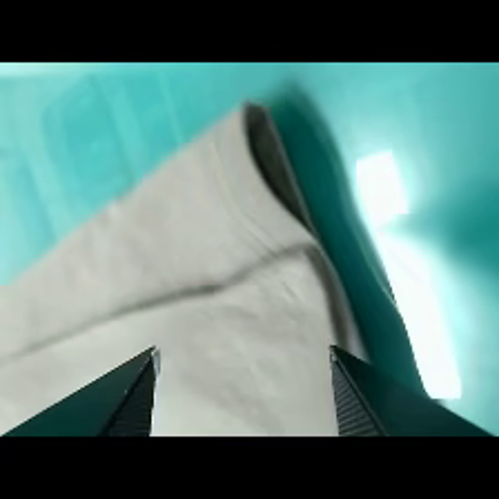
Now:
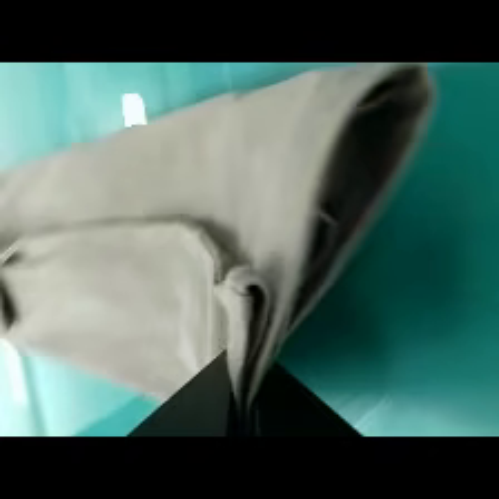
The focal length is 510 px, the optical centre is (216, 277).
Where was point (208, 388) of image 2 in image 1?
on the gripper
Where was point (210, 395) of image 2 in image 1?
on the gripper
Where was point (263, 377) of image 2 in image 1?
on the gripper
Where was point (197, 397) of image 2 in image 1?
on the gripper
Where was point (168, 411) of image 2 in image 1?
on the gripper
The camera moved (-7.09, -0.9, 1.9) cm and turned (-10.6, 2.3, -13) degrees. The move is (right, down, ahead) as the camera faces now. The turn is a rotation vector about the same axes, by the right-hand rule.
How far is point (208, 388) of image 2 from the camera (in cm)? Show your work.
Same point in image 1: it moves with the camera, so can't triangulate
Depth: about 15.3 cm
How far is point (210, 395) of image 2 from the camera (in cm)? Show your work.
Same point in image 1: it moves with the camera, so can't triangulate
Depth: about 14.8 cm
